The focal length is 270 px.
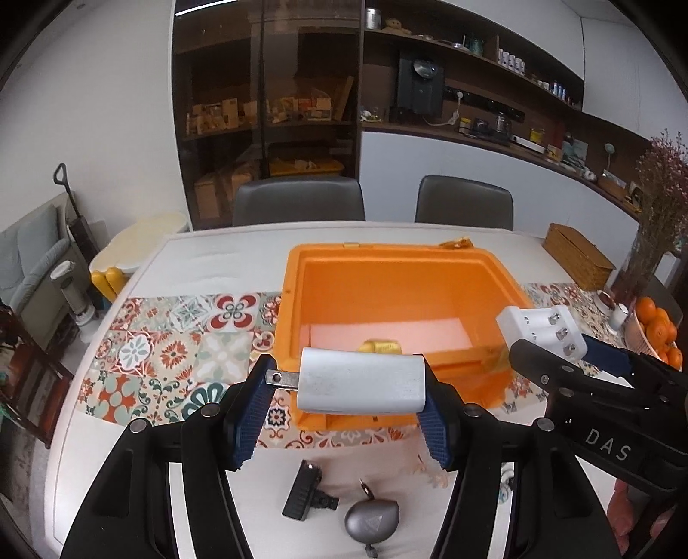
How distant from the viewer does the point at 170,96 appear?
0.747 meters

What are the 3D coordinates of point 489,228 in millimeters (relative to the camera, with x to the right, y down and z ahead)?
(508, -220, 783)

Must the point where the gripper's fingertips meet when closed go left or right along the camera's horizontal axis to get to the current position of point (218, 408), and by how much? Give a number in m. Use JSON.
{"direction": "left", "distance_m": 0.039}

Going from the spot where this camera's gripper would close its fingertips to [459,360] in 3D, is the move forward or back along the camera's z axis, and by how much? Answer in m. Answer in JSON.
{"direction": "forward", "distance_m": 0.076}

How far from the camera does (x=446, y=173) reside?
3.552 feet

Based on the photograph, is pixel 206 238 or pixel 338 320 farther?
pixel 206 238

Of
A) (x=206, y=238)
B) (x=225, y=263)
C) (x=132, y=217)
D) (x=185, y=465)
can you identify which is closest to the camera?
(x=185, y=465)

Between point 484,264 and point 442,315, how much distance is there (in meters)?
0.115

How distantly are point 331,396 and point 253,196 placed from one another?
2.373ft

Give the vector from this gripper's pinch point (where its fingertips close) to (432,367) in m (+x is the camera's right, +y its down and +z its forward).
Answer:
(0.080, 0.031, 0.083)

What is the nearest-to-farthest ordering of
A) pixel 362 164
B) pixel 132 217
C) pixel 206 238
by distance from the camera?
pixel 206 238 < pixel 362 164 < pixel 132 217

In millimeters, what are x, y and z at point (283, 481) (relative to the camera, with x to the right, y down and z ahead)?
(-65, 214, 239)

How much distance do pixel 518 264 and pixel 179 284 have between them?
849 millimetres

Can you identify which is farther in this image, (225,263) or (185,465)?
(225,263)

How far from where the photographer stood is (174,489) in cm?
20.3

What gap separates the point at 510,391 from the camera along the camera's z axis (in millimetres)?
325

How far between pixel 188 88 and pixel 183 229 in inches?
30.93

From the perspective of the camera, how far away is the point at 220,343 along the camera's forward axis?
15.33 inches

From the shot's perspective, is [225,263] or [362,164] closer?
[225,263]

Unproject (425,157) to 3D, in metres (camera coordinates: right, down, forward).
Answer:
(0.378, -0.603, 1.030)

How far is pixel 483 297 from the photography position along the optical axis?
354mm

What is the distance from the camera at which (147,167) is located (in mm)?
1185

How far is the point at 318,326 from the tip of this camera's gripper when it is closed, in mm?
281

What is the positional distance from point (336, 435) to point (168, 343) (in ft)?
1.032

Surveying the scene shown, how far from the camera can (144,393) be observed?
0.299m

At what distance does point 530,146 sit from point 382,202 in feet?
3.650

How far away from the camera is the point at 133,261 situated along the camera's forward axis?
101.1cm
